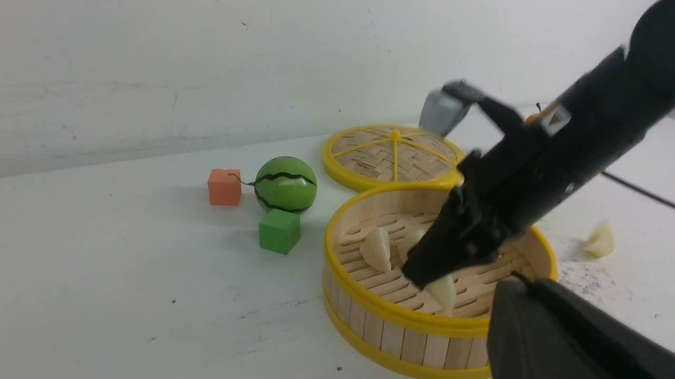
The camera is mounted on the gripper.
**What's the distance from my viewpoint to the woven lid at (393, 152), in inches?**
Estimated at 26.9 in.

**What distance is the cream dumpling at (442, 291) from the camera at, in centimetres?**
42.2 cm from the camera.

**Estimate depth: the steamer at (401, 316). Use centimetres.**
Depth: 37.8 cm.

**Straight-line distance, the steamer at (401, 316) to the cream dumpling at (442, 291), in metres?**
Somewhere around 0.061 m.

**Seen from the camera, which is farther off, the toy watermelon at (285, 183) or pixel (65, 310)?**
I'd go with the toy watermelon at (285, 183).

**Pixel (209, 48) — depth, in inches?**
25.8 in or so.

